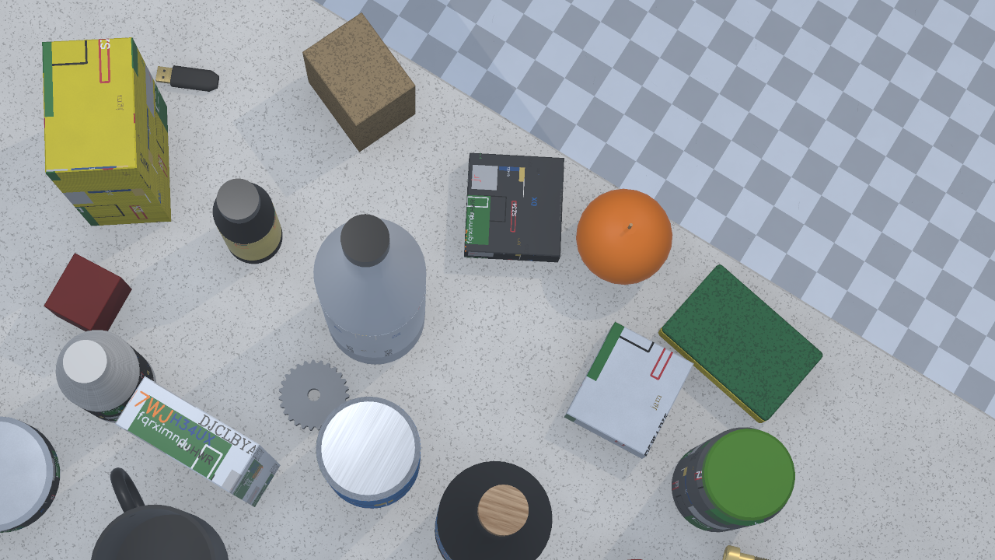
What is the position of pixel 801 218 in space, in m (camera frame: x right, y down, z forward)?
(0.407, -0.083, 2.360)

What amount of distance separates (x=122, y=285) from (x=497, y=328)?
0.948 feet

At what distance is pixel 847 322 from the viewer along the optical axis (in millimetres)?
2338

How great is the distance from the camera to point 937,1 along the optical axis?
2.42 m

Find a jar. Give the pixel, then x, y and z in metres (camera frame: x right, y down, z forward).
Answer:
(733,481), at (0.162, 0.138, 1.212)

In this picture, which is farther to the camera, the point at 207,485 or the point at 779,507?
the point at 207,485

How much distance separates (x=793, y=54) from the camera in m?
2.40

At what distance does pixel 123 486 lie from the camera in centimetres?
126.2

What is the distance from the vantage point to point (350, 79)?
51.98 inches

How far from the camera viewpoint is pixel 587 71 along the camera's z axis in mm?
2384

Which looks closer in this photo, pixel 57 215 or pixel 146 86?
pixel 146 86

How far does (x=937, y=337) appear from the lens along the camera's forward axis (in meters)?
2.34

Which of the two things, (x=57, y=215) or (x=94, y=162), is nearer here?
(x=94, y=162)

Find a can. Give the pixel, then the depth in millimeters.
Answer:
(369, 452), 1242 millimeters

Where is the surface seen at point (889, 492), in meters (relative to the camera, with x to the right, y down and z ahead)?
(0.304, 0.165, 1.364)

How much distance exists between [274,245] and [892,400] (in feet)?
1.63

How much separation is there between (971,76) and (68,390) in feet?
5.07

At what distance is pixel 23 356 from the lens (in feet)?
4.44

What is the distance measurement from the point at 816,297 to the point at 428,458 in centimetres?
110.5
